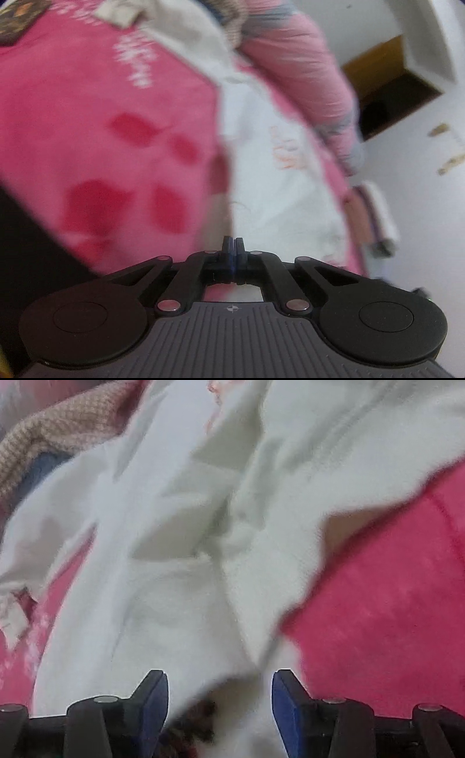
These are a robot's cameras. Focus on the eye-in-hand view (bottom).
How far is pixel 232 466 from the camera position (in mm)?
309

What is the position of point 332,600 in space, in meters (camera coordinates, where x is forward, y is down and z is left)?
(0.195, 0.014, -0.045)

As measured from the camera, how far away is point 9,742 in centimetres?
7.1

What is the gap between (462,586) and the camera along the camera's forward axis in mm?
148

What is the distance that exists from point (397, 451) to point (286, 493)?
7.4cm

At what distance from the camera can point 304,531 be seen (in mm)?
222

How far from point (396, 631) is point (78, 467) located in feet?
1.77

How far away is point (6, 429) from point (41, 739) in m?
0.81

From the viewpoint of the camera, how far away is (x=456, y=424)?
17.5 cm

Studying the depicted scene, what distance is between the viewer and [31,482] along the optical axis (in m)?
0.64

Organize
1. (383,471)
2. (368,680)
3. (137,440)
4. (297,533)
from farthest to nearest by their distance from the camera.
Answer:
(137,440) > (297,533) > (383,471) > (368,680)

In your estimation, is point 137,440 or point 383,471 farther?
point 137,440

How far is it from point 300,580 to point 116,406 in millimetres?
616

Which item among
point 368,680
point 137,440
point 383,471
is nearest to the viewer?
point 368,680

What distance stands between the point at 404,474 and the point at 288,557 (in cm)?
7.3

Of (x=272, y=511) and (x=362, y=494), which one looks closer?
(x=362, y=494)

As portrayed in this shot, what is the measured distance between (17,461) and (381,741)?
0.69m

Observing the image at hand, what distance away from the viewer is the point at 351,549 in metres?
0.20

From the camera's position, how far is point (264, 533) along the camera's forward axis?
0.25 m

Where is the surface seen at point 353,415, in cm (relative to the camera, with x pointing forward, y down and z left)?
(22.3, -8.4, -6.6)

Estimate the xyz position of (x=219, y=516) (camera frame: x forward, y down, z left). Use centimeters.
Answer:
(29.2, -3.5, 0.9)

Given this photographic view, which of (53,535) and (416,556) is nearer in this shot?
(416,556)

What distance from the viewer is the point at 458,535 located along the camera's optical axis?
15.8cm
